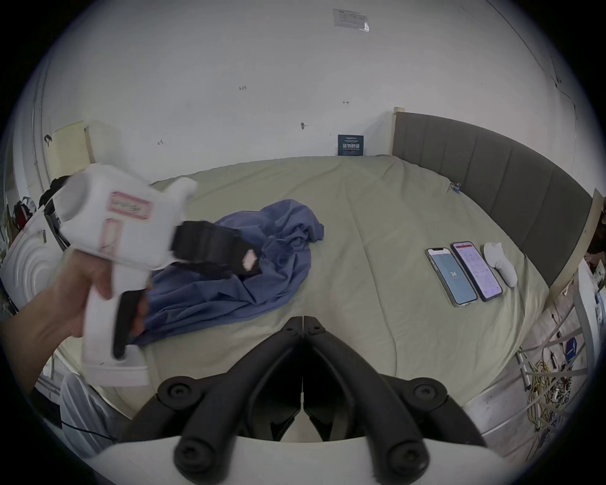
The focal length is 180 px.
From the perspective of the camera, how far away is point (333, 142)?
1.026m

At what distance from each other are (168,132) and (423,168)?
1.533m

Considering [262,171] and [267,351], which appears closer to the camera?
[267,351]

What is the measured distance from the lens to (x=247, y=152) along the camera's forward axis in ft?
3.314

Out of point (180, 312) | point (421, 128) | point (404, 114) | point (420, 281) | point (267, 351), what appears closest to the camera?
point (267, 351)

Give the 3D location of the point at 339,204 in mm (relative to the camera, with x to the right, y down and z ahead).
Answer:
(100, -104, 476)

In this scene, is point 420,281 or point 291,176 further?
point 291,176

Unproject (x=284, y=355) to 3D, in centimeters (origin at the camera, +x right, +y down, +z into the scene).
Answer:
(-0.8, 5.2, 7.1)

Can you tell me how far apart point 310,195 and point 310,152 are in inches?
27.15

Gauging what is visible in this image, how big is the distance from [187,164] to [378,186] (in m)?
1.183

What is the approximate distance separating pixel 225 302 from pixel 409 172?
809 mm

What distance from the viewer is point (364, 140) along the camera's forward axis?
1022 mm

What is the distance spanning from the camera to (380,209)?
0.451 meters

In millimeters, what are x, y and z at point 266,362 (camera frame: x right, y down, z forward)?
(-15, 50, 63)

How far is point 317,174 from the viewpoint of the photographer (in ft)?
2.171

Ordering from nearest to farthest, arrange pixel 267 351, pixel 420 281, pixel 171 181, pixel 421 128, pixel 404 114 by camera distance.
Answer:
pixel 267 351
pixel 420 281
pixel 421 128
pixel 404 114
pixel 171 181

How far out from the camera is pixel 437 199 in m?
0.480

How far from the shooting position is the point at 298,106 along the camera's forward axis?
867 mm

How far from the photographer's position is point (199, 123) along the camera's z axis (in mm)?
836

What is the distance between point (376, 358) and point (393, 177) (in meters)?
0.636

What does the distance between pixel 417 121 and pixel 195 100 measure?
1.277 m

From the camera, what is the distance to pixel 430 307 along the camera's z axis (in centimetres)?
23.6
